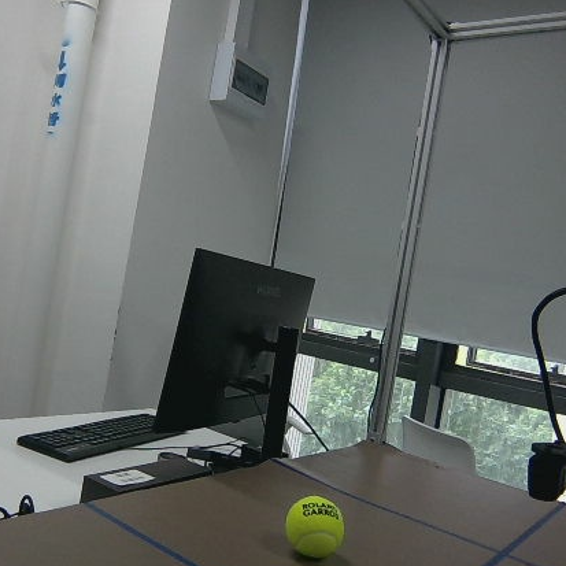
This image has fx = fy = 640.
how wide would u say the lettered ball is
In mm, please. Tell me briefly. Answer: The real-world width of the lettered ball is close to 66mm.
the depth at the lettered ball (mm)? Tell me briefly. Answer: The depth of the lettered ball is 722mm.
